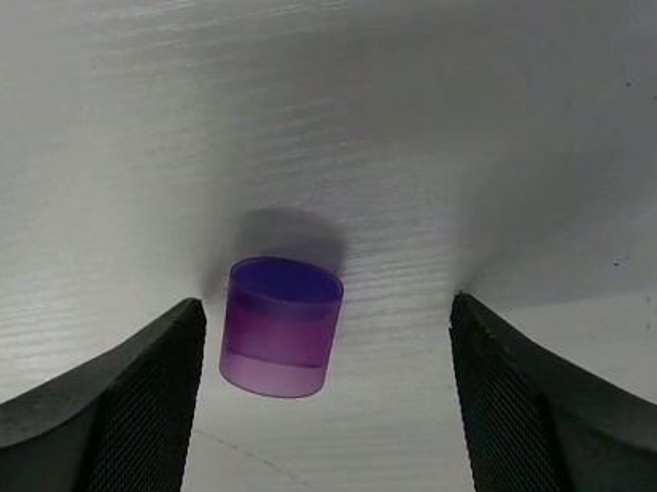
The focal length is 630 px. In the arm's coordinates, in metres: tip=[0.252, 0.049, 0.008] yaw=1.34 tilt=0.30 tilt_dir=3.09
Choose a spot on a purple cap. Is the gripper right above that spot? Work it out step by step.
Purple cap: pixel (283, 301)
Going straight down, the gripper lands at: (323, 309)
Gap right in the picture ≈ -0.008 m
Gap up in the picture ≈ 0.009 m
Picture right, in the arm's axes = (cos(yaw), sin(yaw)) = (cos(1.34), sin(1.34)) = (0.229, 0.973)
Picture up, in the arm's axes = (-sin(yaw), cos(yaw)) = (-0.973, 0.229)
Move = gap right · picture right + gap up · picture up = -0.008 · (0.229, 0.973) + 0.009 · (-0.973, 0.229) = (-0.011, -0.006) m
Target = tip + move = (0.252, 0.049) + (-0.011, -0.006) = (0.241, 0.043) m
Distance to move = √((-0.011)² + (-0.006)²) = 0.013 m
Lined up (within 0.02 m)? 0.013 < 0.02, so yes
